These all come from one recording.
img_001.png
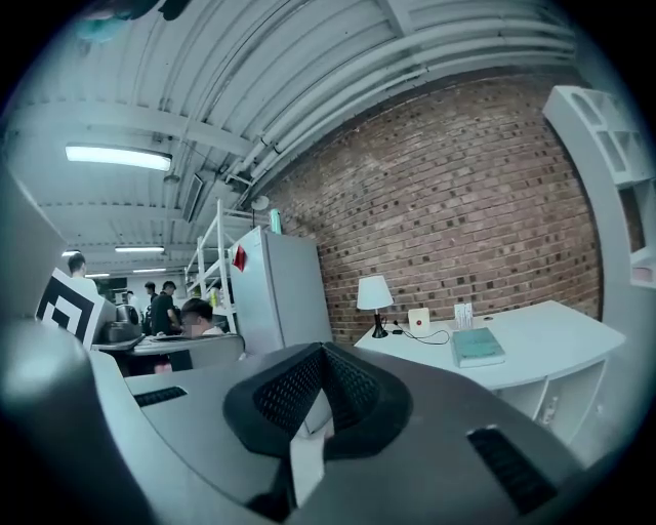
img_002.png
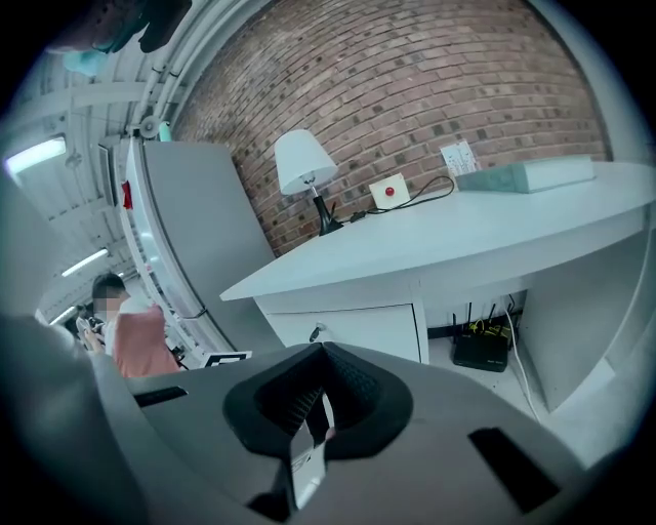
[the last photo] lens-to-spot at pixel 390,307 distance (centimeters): 18.6
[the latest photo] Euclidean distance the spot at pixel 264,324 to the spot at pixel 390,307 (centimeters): 65.9
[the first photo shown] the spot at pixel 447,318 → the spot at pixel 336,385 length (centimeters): 99.8
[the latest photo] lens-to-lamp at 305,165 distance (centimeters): 38.3
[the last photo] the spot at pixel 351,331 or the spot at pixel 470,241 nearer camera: spot at pixel 470,241
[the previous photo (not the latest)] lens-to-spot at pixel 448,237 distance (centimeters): 74.8
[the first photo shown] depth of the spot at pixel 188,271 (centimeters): 246.2
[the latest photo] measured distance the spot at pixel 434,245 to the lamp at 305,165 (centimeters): 41.3
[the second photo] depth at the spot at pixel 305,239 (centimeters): 79.1
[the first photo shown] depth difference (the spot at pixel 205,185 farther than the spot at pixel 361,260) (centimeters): 37.0
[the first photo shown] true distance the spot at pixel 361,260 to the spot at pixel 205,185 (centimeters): 196.2
